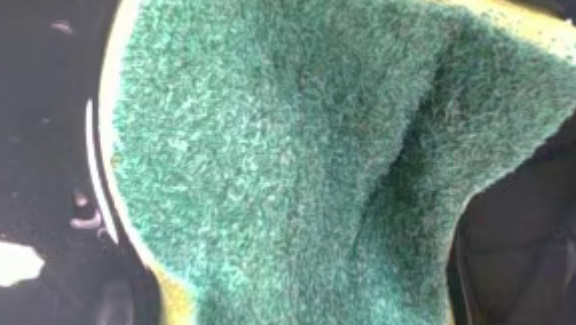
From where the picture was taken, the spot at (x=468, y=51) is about 87 millimeters away.
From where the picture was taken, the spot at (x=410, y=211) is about 97 millimeters away.
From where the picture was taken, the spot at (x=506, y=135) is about 91 millimeters away.
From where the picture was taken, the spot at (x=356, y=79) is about 88 millimeters away.
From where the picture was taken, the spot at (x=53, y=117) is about 110 millimeters away.
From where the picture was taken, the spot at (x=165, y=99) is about 87 millimeters away.
